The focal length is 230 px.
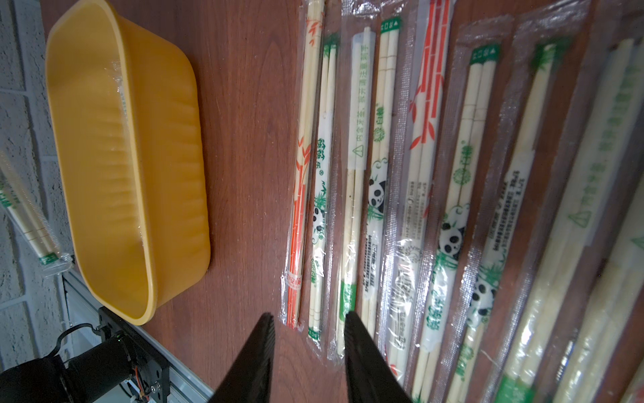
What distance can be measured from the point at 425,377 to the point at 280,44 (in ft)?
0.725

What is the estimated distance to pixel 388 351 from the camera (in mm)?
74

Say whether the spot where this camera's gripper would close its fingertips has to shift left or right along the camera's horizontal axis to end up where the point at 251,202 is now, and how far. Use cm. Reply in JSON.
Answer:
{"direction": "left", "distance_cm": 5.4}

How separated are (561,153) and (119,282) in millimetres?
368

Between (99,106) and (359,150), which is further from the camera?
(99,106)

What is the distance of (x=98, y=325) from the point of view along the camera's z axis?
1.337ft

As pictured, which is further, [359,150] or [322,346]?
[322,346]

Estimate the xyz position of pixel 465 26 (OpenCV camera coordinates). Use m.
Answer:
(0.073, -0.078, 0.108)

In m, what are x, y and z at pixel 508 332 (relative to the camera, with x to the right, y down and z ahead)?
(0.099, 0.063, 0.115)

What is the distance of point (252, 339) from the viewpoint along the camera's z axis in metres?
0.077

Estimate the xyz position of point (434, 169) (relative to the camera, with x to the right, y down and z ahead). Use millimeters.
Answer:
(65, -15, 123)

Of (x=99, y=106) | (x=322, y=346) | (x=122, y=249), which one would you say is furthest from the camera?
(x=122, y=249)

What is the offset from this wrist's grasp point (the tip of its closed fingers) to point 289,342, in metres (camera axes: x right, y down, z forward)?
(-0.022, 0.062, 0.097)

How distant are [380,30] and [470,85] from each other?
0.056 m

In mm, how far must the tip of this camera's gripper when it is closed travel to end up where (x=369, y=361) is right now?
34

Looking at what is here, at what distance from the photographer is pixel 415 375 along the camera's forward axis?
0.141m

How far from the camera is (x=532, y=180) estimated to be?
104 millimetres

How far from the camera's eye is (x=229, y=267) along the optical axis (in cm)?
21.8

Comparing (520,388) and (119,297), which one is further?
(119,297)

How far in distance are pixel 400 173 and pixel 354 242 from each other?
5.0cm

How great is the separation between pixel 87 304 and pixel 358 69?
24.26 inches

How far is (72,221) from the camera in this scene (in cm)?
24.3

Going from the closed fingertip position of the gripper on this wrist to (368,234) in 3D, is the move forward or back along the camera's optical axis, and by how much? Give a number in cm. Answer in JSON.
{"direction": "forward", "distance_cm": 4.7}

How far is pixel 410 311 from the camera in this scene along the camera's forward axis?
0.136 meters

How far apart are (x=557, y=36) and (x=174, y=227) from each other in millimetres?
248

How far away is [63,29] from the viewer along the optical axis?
0.185 metres

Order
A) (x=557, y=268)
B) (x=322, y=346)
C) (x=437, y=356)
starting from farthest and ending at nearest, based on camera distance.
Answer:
(x=322, y=346), (x=437, y=356), (x=557, y=268)
